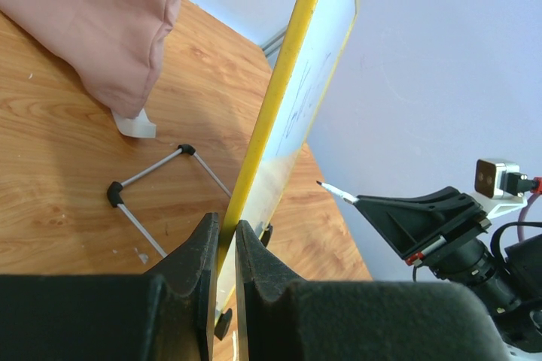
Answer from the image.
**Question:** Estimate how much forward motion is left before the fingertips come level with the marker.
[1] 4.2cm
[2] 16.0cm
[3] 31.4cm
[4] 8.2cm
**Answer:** [2]

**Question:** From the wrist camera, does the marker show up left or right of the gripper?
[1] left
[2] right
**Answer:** [2]

